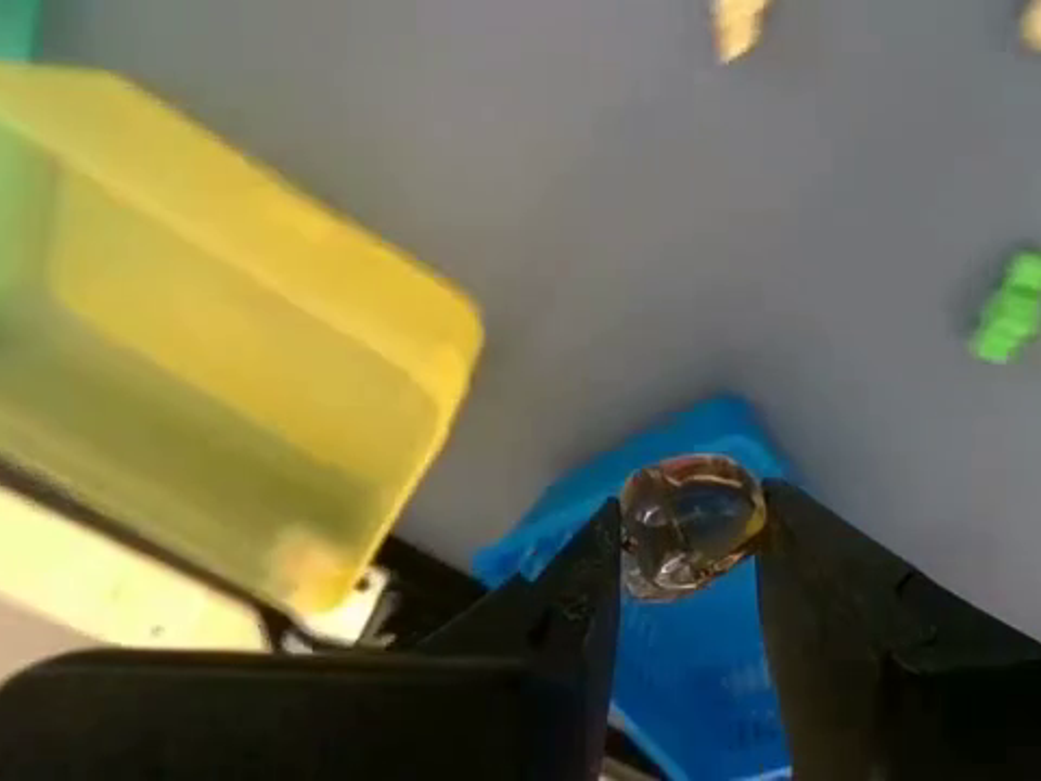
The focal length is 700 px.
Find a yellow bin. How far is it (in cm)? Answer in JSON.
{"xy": [172, 337], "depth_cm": 29.4}
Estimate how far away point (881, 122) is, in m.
0.21
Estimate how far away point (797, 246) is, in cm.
23.5
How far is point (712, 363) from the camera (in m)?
0.26
